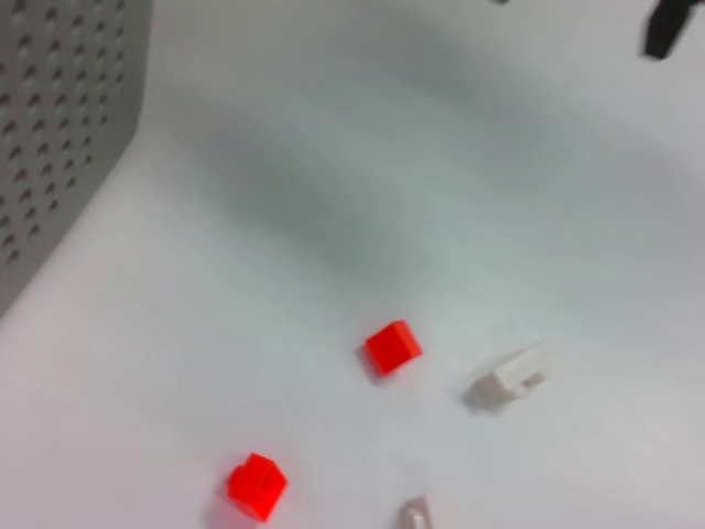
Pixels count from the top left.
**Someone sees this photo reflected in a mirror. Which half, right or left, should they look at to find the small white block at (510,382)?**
Left.

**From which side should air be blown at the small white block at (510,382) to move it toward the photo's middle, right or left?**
Right.

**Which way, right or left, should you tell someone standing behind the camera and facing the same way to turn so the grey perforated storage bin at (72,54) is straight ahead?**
Left.

